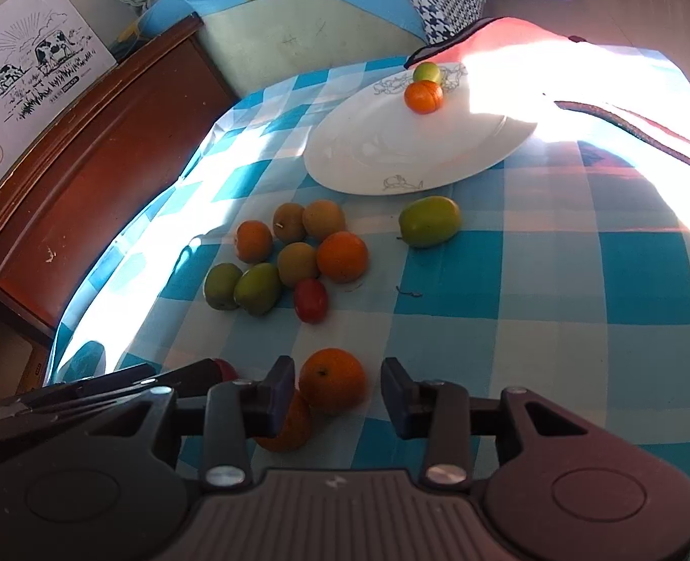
Seen from the camera, of the orange at (x=334, y=381) and the lone green fruit at (x=430, y=220) the further one is the lone green fruit.
Of the two, the red mat at (x=517, y=38) and point (x=88, y=67), the farther is point (x=88, y=67).
Of the pair point (x=51, y=481) and point (x=162, y=426), the one farther out is point (x=162, y=426).
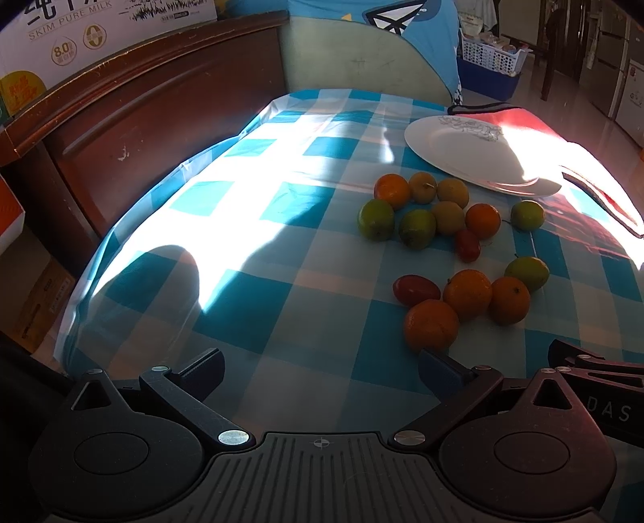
Seen from the camera, of point (x=409, y=318) and the desk at (x=250, y=225) the further one is the desk at (x=250, y=225).
Of the two, point (x=346, y=321) and the wooden headboard at (x=160, y=108), the farther is the wooden headboard at (x=160, y=108).
Of the pair point (x=441, y=63) and point (x=533, y=207), the one farther out is point (x=441, y=63).
